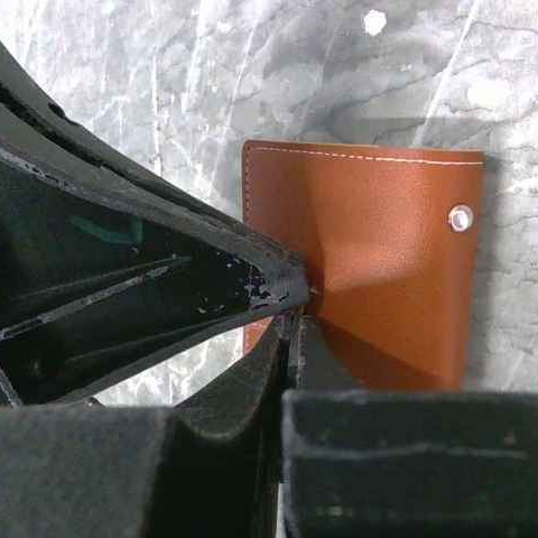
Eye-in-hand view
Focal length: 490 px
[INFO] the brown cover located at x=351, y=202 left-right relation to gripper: right
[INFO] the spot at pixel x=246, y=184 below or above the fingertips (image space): above
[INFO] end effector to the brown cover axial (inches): 0.6
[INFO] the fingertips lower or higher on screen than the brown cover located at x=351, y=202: lower
